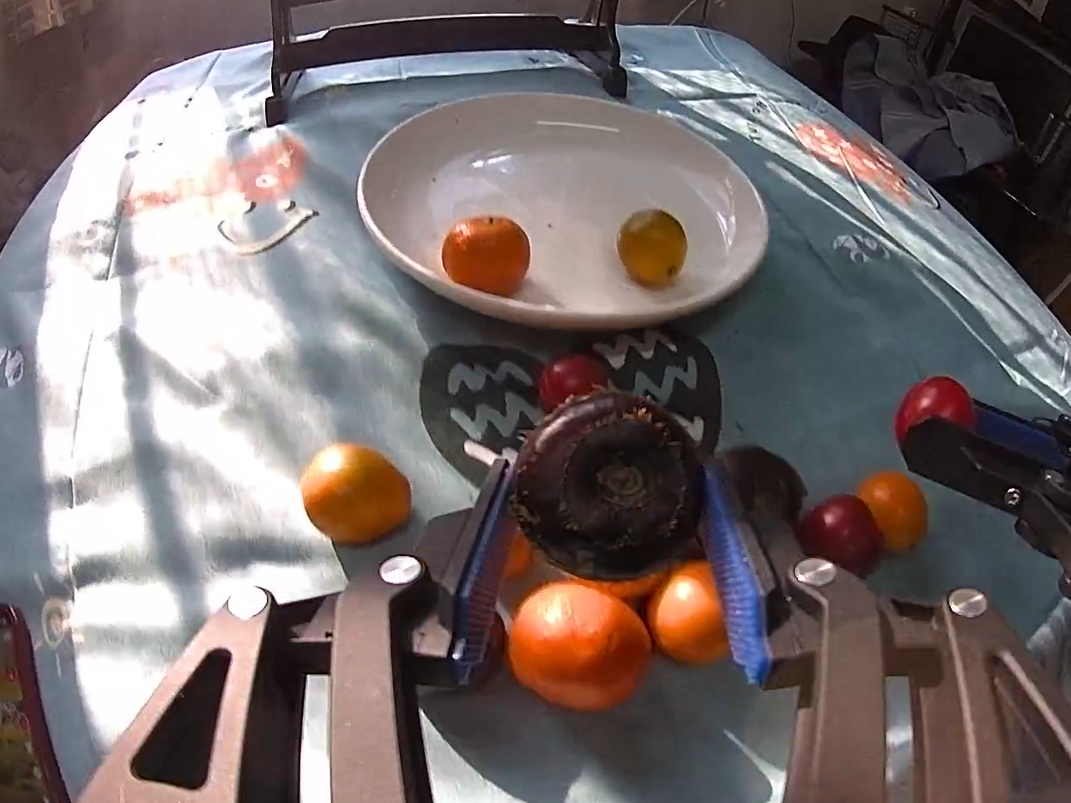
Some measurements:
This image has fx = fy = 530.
Determine the physical width of the dark wrinkled fruit at (608,472).

About 41mm.

which one closer to camera, the white plate or the dark wrinkled fruit at (608,472)?

Should be the dark wrinkled fruit.

If you stretched a string from the white plate at (565,166) straight to the dark wrinkled fruit at (608,472), how long would it be?

Somewhere around 308mm.

What's the distance to the small red tomato at (932,398) from the camera position?

Around 141mm.

